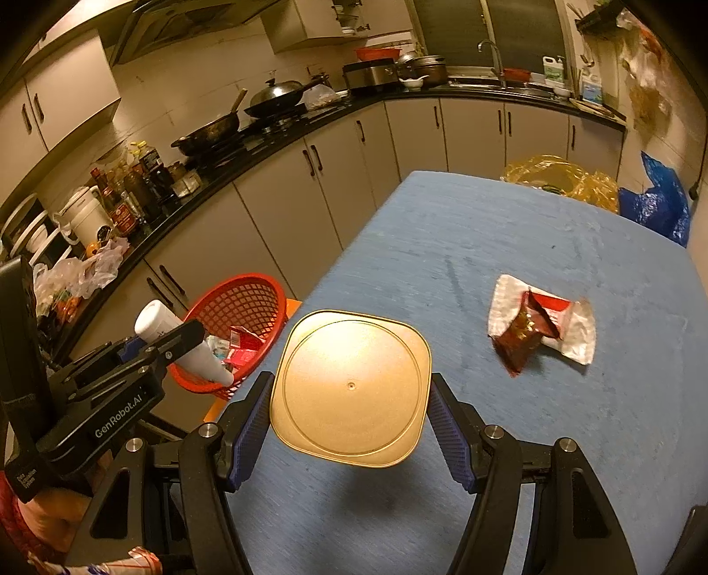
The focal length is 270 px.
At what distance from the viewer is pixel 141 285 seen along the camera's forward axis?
2.089ft

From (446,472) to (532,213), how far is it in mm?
416

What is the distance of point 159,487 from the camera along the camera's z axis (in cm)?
5.7

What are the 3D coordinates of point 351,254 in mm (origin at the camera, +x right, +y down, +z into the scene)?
(4, -75, 394)

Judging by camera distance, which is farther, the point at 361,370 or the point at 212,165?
the point at 212,165

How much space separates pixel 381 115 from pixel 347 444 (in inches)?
68.99

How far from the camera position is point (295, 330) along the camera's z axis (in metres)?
0.118

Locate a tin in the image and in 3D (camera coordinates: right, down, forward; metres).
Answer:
(348, 387), at (0.000, 0.033, 0.107)

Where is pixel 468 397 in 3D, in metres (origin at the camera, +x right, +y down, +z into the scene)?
(0.112, 0.086, 0.225)

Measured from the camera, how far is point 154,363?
12.6 cm

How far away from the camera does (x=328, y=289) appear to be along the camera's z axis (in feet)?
1.172

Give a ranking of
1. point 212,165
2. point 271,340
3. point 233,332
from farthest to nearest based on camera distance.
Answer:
point 212,165
point 233,332
point 271,340

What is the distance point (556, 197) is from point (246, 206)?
3.040 ft

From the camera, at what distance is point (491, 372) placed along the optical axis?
0.767ft

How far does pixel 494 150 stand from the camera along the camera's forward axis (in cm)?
119.3

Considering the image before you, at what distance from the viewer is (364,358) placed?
0.111 m

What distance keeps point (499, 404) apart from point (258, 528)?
0.255 m

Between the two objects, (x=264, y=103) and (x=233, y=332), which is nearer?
(x=233, y=332)
